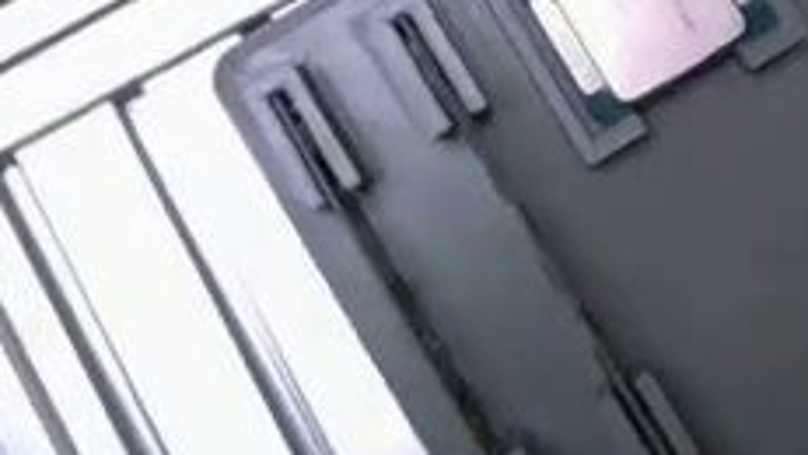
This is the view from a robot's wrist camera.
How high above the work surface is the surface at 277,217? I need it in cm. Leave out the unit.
0.0
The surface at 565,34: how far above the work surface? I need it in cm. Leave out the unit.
2.1
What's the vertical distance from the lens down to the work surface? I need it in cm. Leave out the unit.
36.5
